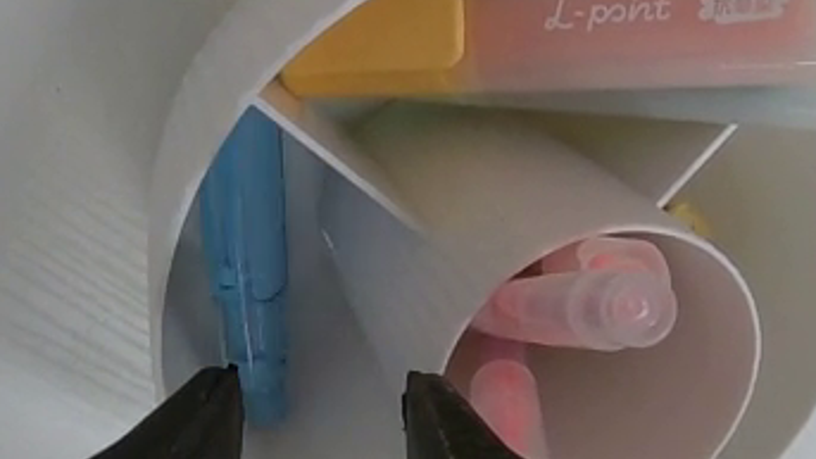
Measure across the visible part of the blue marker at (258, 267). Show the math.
Physical size ≈ 1.6 cm
Opposite edges: (212, 269), (286, 266)
Size in the image = √((286 − 212)² + (269 − 266)²) = 74 px
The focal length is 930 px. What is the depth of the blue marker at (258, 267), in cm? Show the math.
Depth = focal length × physical size / size in the image = 930 × 1.6 / 74 = 20.1 cm
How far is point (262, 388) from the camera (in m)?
0.205
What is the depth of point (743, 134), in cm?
19.1
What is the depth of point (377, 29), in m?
0.164
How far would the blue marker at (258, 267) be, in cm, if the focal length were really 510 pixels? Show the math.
Depth = focal length × physical size / size in the image = 510 × 1.6 / 74 = 11.0 cm
